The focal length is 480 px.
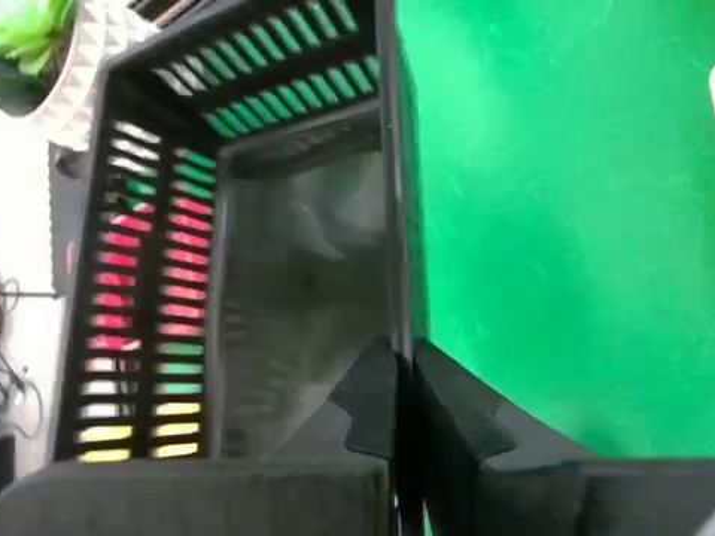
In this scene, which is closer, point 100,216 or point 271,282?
point 100,216

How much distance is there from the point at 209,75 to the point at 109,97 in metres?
0.04

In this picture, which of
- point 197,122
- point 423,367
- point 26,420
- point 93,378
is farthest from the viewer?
point 26,420

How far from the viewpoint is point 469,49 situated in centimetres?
32.0

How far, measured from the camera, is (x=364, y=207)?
0.18 metres

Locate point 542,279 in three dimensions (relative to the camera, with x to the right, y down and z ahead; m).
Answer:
(0.107, 0.006, 0.276)

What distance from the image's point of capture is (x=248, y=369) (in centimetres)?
18.1

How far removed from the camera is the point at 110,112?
174 mm

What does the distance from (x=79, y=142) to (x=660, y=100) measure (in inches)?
16.67

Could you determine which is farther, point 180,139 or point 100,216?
point 180,139

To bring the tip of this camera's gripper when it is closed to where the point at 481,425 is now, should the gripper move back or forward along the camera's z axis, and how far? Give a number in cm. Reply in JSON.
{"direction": "back", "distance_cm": 4.5}

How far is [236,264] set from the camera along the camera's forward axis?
0.644 ft

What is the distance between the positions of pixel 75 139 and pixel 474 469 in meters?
0.44

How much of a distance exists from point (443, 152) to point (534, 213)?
0.245ft

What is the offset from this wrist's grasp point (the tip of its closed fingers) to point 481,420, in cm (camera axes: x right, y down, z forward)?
(0.6, 0.1, -4.4)

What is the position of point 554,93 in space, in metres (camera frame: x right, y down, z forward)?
(0.118, -0.105, 0.288)

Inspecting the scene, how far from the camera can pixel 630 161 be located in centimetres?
26.2

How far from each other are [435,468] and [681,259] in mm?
224

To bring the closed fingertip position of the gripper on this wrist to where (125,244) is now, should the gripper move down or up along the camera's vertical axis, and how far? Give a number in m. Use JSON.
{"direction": "up", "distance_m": 0.028}

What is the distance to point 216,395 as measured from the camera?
18.3 cm

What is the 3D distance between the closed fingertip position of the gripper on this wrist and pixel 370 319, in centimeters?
5.7

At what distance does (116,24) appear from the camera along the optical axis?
37.1 centimetres

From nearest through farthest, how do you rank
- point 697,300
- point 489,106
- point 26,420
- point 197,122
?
point 197,122 → point 697,300 → point 489,106 → point 26,420

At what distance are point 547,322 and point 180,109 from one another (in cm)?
21.6

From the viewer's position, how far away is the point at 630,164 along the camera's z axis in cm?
26.2

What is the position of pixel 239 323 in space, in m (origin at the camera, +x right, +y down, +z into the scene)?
(-0.046, 0.022, 0.188)

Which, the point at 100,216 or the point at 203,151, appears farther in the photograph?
the point at 203,151
